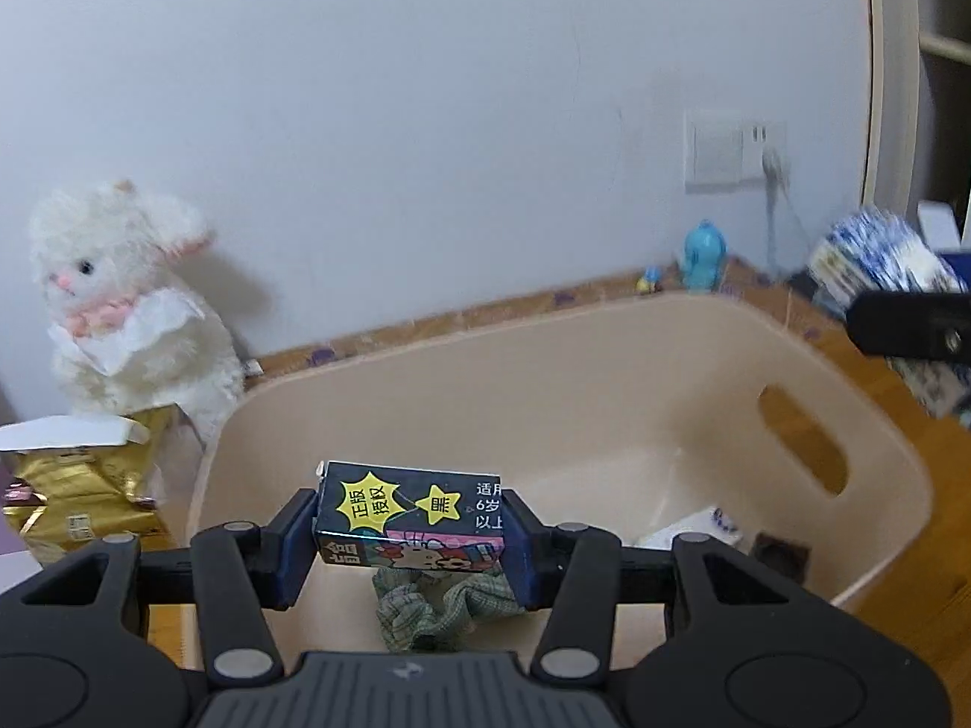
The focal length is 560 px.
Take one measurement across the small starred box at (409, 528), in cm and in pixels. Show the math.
Physical span ≈ 2.6 cm
Edges: (406, 567), (414, 469)
Span in pixels = √((414 − 406)² + (567 − 469)²) = 98 px
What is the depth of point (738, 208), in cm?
57.3
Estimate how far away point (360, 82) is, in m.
0.427
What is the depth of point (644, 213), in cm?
55.1
